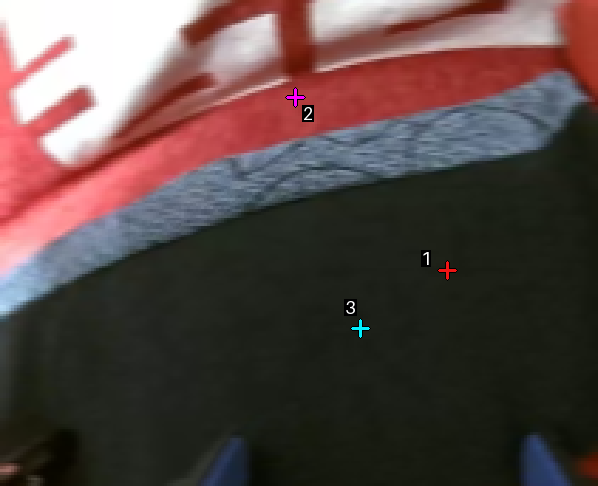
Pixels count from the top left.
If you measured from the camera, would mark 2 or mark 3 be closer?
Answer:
mark 3
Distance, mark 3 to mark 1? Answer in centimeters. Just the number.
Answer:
3.7
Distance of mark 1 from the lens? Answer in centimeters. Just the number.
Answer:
13.8
